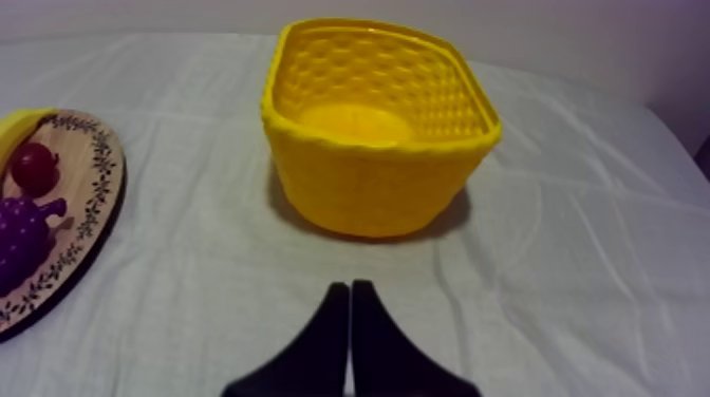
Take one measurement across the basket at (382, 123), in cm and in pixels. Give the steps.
True size ≈ 16.2 cm
Opposite edges: (263, 108), (487, 153)
Size in pixels = sqrt((487 - 263)^2 + (153 - 108)^2) = 228 px
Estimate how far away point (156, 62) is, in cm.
49.9
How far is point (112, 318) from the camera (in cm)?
24.8
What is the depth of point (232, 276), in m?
0.296
